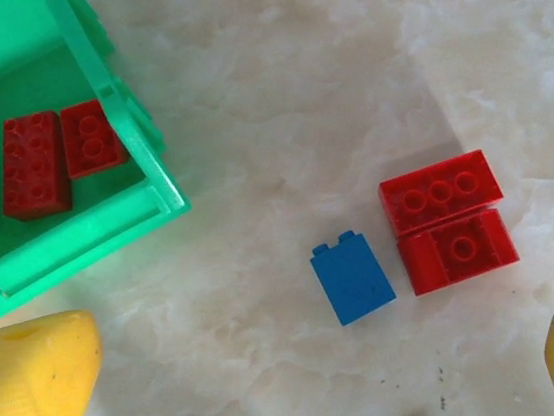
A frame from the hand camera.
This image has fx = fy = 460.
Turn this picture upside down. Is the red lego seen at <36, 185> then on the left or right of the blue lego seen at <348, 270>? Right
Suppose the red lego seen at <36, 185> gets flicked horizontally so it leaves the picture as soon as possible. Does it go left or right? Left
